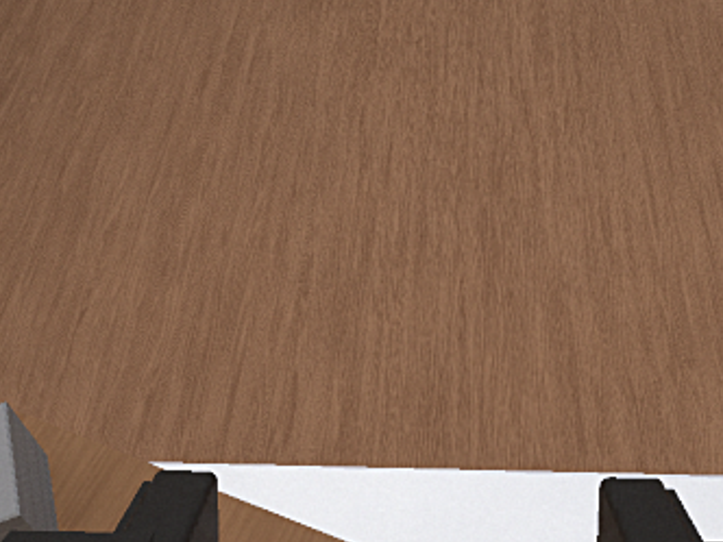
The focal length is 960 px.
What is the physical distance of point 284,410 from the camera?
1.339 m

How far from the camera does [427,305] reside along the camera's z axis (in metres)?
1.415

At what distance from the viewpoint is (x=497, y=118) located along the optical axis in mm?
1627

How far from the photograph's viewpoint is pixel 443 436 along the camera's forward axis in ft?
4.238

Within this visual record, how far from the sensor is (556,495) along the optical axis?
1.145ft

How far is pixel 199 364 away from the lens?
54.96 inches

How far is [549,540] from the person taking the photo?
0.340m
